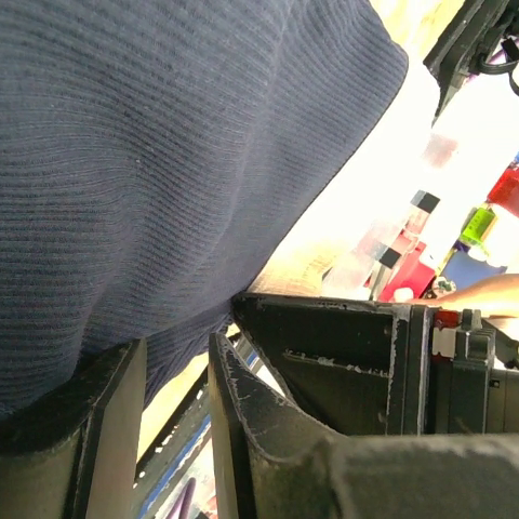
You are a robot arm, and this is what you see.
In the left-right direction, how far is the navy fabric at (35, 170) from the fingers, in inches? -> left: 0.7
